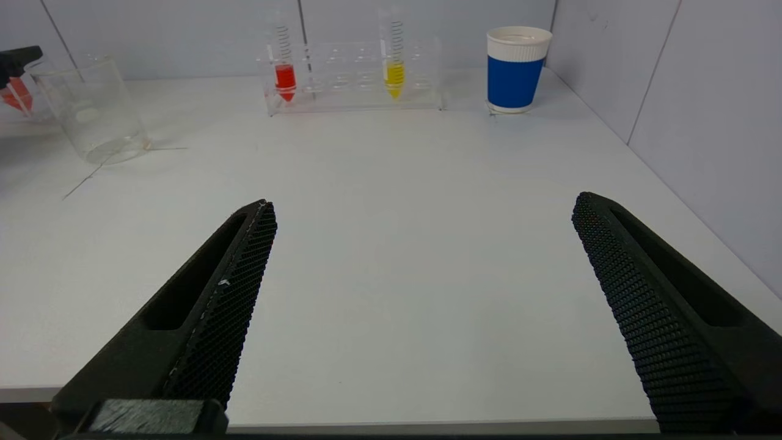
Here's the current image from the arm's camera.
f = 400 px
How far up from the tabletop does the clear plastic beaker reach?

about 3.8 in

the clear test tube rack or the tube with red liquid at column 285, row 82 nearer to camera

the tube with red liquid

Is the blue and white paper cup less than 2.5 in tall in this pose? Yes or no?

no

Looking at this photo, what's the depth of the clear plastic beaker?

about 16.2 in

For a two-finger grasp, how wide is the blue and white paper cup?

about 2.5 in

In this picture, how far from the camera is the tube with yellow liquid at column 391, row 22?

about 18.8 in

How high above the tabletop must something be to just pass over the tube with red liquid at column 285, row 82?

about 4.1 in

